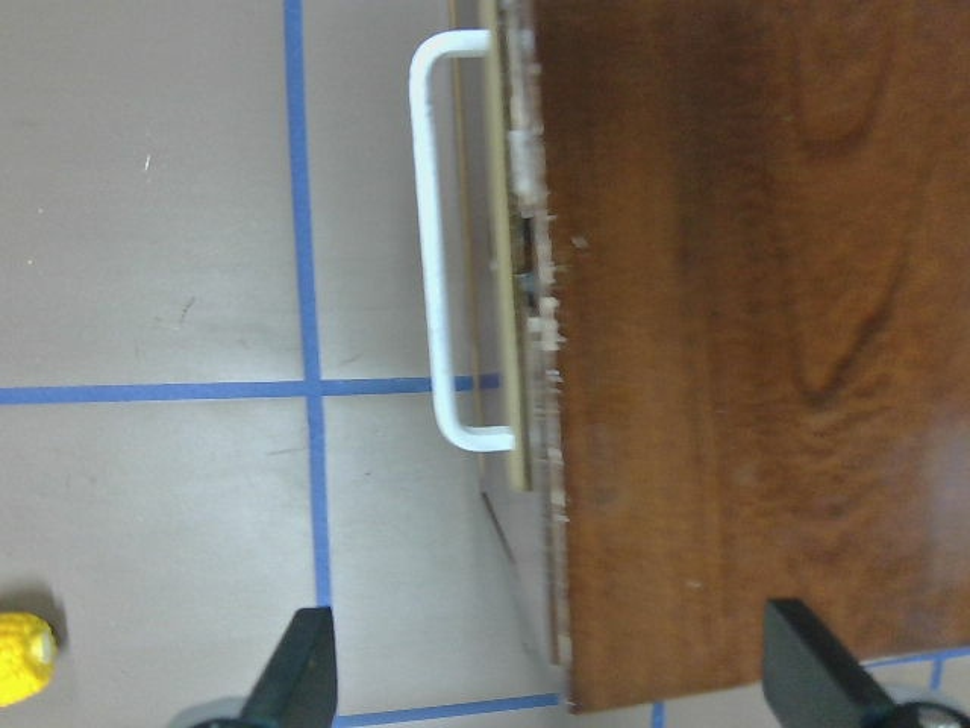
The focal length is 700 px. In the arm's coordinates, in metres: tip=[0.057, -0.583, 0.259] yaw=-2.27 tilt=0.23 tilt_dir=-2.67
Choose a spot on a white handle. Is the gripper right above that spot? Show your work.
White handle: pixel (456, 44)
Spot straight below the gripper: (446, 431)
Offset right in the picture ≈ 0.006 m
Offset up in the picture ≈ 0.154 m
Picture right, in the arm's axes = (cos(yaw), sin(yaw)) = (cos(-2.27), sin(-2.27)) = (-0.644, -0.765)
Picture up, in the arm's axes = (-sin(yaw), cos(yaw)) = (0.765, -0.644)
Move = offset right · picture right + offset up · picture up = 0.006 · (-0.644, -0.765) + 0.154 · (0.765, -0.644) = (0.114, -0.104) m
Target = tip + move = (0.057, -0.583) + (0.114, -0.104) = (0.171, -0.687) m
Distance to move = √(0.114² + (-0.104)²) = 0.154 m
Lined up (within 0.02 m)? 0.154 ≥ 0.02, so no
